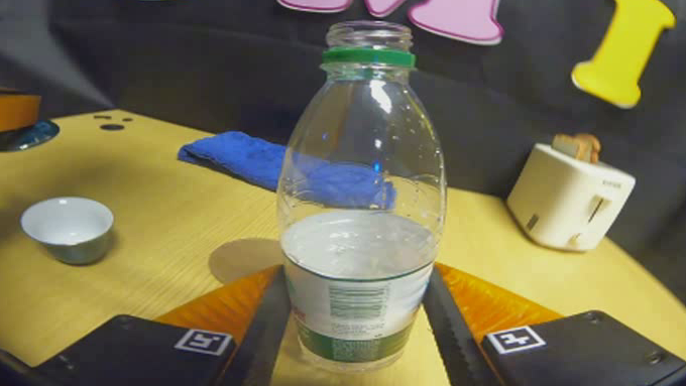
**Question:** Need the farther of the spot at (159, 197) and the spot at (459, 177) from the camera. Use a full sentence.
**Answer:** Checking the spot at (159, 197) against the spot at (459, 177), the farther from the camera turns out to be the spot at (459, 177).

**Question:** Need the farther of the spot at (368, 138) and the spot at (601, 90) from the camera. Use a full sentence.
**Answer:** Checking the spot at (368, 138) against the spot at (601, 90), the farther from the camera turns out to be the spot at (601, 90).

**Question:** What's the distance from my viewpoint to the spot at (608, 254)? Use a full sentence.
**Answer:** Seen from the camera, the spot at (608, 254) lies at a depth of 17.5 inches.

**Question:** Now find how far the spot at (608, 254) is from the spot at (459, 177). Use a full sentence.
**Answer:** The distance from the spot at (459, 177) to the spot at (608, 254) is 14.4 inches.

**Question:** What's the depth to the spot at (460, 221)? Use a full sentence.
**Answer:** The camera is separated from the spot at (460, 221) by 19.3 inches.

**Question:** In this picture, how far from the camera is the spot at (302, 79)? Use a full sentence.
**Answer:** From where the picture was taken, the spot at (302, 79) is about 21.5 inches away.

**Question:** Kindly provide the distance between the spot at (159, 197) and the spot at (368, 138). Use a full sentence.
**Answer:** The straight-line distance between the spot at (159, 197) and the spot at (368, 138) is 13.8 inches.

